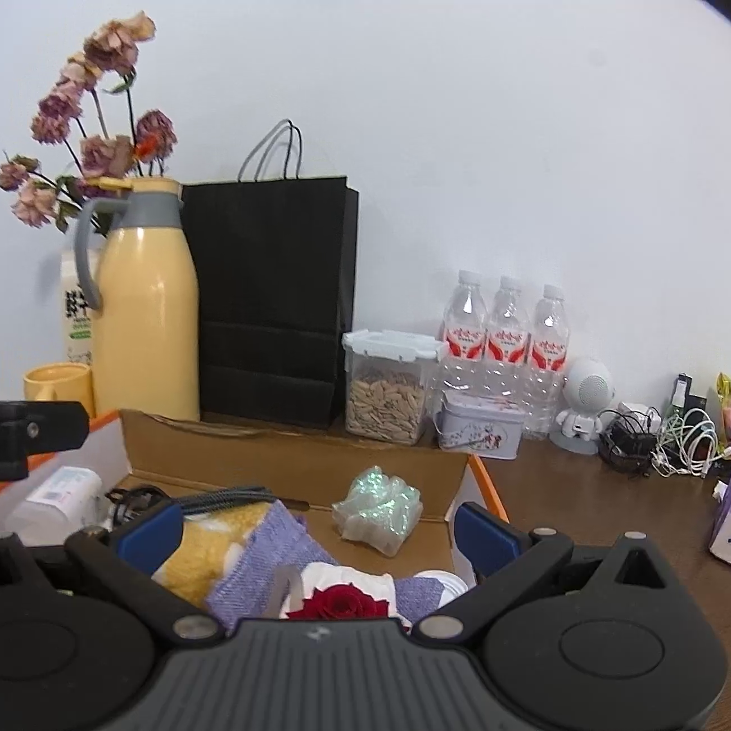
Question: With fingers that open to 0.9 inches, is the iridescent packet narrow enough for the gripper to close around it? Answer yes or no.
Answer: no

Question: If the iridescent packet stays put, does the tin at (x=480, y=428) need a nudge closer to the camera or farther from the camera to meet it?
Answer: closer

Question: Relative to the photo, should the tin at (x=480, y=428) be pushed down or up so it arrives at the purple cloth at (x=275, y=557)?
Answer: down

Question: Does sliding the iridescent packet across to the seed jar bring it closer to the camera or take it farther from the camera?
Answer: farther

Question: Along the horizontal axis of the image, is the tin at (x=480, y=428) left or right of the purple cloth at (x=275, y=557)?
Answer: right

